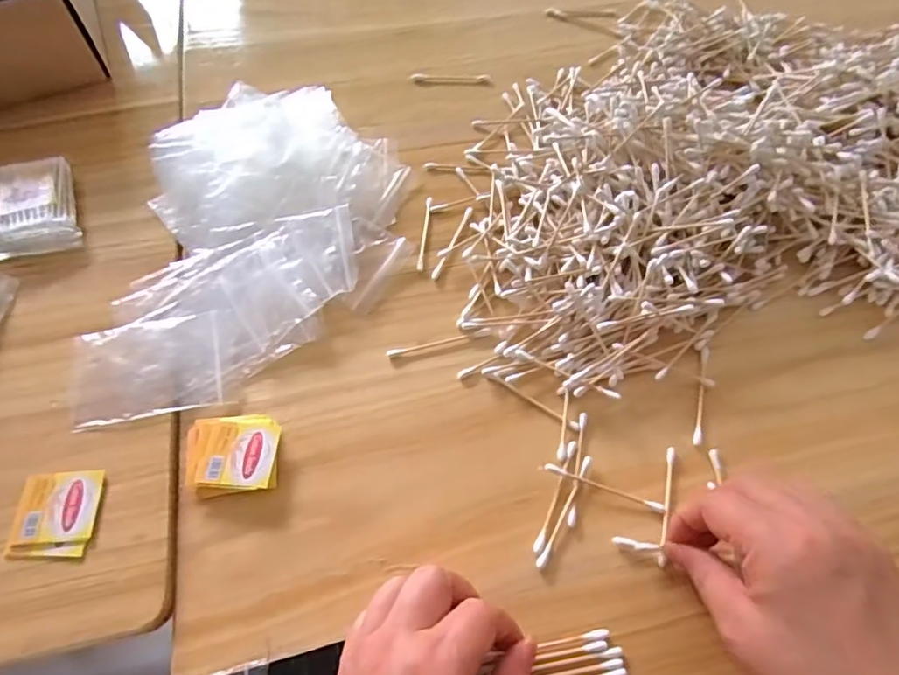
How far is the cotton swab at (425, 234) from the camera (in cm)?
44.0
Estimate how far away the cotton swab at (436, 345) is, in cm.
39.6
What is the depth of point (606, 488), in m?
0.34
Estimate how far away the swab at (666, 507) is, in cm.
34.2
